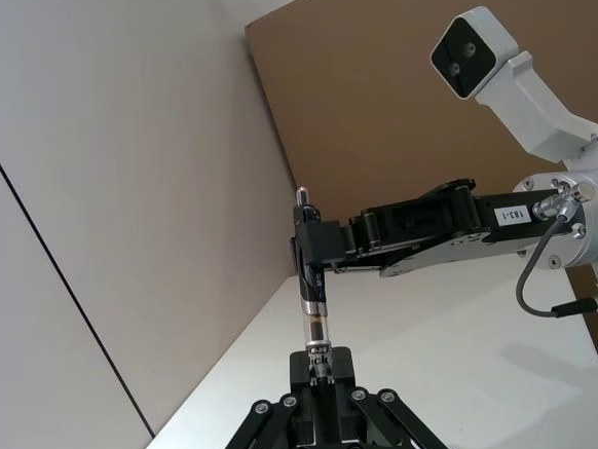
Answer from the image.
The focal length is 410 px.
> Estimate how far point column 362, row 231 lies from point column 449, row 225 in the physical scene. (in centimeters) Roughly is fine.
Around 4 cm.
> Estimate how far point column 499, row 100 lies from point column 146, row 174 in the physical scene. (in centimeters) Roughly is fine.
Around 47 cm.
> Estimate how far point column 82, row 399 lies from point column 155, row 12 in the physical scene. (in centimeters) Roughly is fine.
Around 56 cm.
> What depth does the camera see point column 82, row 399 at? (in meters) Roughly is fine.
The camera is 0.45 m from point column 82, row 399.
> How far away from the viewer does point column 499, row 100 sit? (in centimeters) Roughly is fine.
Close to 27 cm.
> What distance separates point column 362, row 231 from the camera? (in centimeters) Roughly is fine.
It's about 17 cm away.
